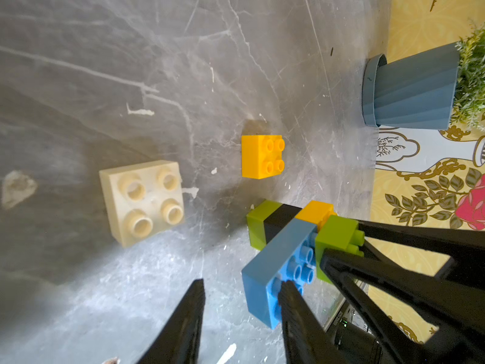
Suppose a sound pulse were emitted from the camera. Which would it hit later, the blue brick located at (285, 261) or the lime green brick located at (267, 207)?
the lime green brick
If the blue brick located at (285, 261) and the lime green brick located at (267, 207) swapped places, would the blue brick located at (285, 261) look smaller to the camera afterward?
yes
